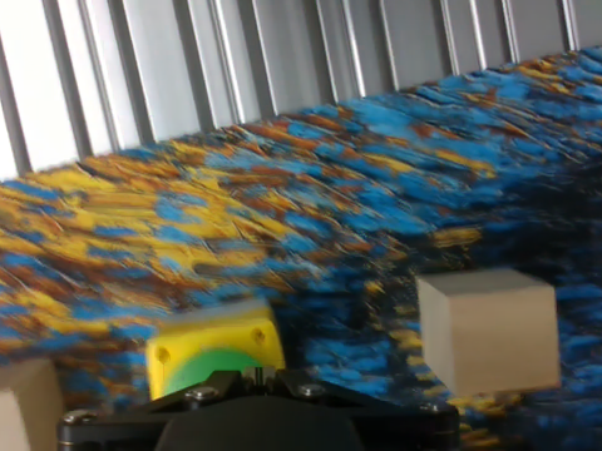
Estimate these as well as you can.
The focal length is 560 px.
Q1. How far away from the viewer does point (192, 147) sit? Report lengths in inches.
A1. About 14.2 in

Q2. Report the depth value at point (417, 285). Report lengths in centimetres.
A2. About 37.9 cm

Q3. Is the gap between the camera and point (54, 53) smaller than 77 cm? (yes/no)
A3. Yes

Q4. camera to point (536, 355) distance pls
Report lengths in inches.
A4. About 12.9 in

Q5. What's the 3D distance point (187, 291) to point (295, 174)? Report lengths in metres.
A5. About 0.104 m

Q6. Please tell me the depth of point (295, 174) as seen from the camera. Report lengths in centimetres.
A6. About 36.7 cm

